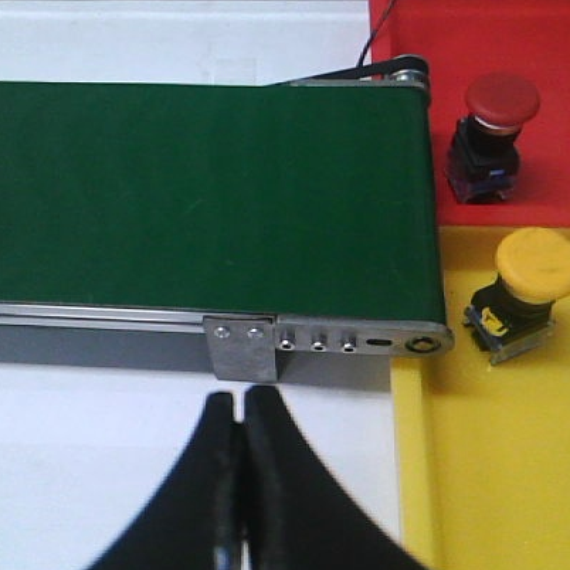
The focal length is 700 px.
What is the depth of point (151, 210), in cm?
35.7
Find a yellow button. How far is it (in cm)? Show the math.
Position in the image: (539, 263)
Edges: (516, 229), (561, 297)
Apparent span = √((561 - 516)² + (297 - 229)²) = 82 px
Real span ≈ 3.7 cm
Depth = focal length × real span / apparent span = 700 × 3.7 / 82 = 31.6 cm
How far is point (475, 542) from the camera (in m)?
0.325
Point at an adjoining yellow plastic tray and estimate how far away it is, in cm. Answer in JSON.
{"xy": [548, 461], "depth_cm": 34.3}
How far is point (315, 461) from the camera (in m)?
0.089
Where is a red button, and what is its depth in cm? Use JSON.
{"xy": [504, 99], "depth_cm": 37.4}
